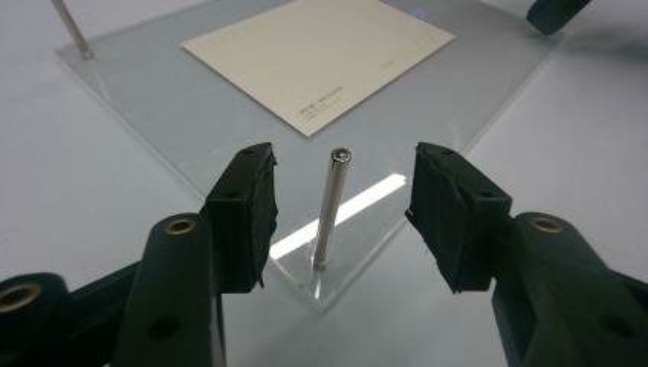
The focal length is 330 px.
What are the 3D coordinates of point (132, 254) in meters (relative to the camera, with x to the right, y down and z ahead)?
(-0.084, 0.031, 0.144)

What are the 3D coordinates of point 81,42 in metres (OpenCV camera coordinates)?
(-0.170, -0.099, 0.231)

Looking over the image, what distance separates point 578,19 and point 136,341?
0.463 m

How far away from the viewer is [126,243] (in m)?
0.147

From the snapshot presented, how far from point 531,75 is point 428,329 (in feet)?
0.758

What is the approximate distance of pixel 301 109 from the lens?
0.215 meters

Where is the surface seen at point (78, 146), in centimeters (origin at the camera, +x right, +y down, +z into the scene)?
(-13.4, -2.1, 18.0)

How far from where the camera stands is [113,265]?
0.140m

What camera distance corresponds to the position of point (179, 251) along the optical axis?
0.066 m

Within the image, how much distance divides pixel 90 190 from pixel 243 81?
115 millimetres

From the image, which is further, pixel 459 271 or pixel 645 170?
pixel 645 170

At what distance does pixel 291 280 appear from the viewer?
0.469 ft

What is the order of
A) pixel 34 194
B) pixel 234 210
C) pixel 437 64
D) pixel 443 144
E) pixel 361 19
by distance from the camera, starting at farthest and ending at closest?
1. pixel 361 19
2. pixel 437 64
3. pixel 443 144
4. pixel 34 194
5. pixel 234 210

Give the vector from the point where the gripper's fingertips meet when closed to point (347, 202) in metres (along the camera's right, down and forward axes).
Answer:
(0.007, 0.014, 0.064)

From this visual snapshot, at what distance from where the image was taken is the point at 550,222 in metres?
0.073

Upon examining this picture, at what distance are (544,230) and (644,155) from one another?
218 millimetres

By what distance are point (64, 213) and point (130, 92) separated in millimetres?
94

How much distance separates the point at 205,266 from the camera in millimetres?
63

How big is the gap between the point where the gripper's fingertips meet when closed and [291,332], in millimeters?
69

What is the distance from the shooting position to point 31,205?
0.155 metres

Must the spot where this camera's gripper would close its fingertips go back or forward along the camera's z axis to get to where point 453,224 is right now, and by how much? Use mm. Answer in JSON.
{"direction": "back", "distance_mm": 25}

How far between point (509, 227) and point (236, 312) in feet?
0.345

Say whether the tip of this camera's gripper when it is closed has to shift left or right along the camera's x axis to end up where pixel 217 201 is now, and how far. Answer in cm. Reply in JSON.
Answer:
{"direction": "left", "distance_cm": 2.9}

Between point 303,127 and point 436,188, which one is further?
point 303,127

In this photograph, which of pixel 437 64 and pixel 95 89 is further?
pixel 437 64

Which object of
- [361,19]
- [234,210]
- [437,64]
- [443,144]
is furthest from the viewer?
[361,19]

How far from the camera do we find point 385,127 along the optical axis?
0.211 meters
